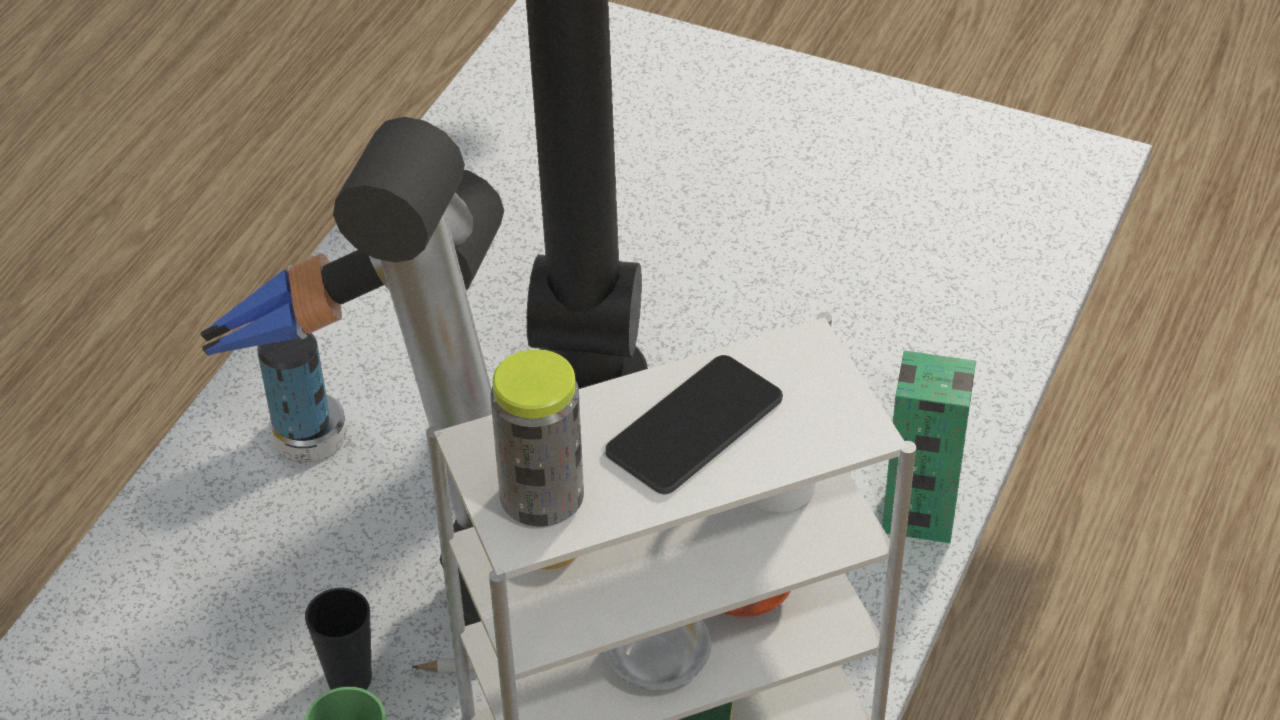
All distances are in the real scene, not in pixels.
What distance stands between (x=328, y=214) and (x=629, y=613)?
6.484ft

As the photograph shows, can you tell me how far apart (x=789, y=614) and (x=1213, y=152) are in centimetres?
204.8

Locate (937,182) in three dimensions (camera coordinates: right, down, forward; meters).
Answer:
(0.382, -0.228, 2.811)

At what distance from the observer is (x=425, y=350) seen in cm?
204.6

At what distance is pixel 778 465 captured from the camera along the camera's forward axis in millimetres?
1899

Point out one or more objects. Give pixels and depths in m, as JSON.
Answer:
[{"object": "phone", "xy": [693, 424], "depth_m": 1.923}, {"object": "can", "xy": [294, 386], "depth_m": 2.405}]

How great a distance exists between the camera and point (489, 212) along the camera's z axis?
2.126 metres

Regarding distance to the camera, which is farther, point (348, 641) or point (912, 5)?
point (912, 5)

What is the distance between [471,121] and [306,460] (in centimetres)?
62.3

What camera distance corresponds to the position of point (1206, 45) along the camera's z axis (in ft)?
13.462

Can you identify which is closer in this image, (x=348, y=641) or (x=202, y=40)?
(x=348, y=641)

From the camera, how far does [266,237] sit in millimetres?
3772

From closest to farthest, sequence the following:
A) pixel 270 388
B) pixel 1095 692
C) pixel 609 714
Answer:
pixel 609 714
pixel 270 388
pixel 1095 692

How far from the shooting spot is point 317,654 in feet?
7.314

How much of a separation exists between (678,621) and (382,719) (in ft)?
1.112

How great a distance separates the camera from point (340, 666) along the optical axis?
2220 millimetres

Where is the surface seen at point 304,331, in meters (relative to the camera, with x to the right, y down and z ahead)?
(-0.328, -0.028, 2.144)

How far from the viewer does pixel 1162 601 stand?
3199 mm
